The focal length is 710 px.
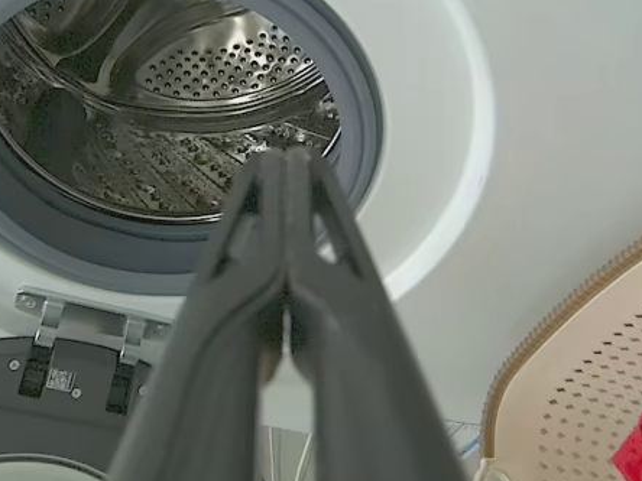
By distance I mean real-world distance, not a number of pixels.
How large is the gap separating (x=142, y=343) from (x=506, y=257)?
1.087 ft

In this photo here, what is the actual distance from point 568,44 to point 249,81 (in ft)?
1.549

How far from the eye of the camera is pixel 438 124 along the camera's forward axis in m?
0.523

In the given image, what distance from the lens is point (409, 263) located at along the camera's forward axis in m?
0.625

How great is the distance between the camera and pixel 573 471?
643mm

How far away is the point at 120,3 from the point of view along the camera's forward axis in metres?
0.817

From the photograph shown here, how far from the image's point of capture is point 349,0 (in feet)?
1.458

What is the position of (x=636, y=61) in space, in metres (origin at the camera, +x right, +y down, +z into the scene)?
(0.211, -0.121, 0.476)

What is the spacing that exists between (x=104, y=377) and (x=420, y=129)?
1.148ft

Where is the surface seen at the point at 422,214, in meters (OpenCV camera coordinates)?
(0.081, -0.023, 0.588)

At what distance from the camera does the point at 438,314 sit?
66.4 centimetres

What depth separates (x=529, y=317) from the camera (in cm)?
67.6

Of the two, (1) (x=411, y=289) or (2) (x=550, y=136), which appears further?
(1) (x=411, y=289)

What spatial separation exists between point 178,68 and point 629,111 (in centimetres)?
55.6

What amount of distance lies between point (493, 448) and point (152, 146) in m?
0.478

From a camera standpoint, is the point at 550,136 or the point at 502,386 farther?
the point at 502,386

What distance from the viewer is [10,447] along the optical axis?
0.591m

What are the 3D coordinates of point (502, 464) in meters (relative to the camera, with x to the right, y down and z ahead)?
(0.148, 0.182, 0.632)

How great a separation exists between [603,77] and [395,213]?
189 millimetres

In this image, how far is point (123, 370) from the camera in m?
0.646
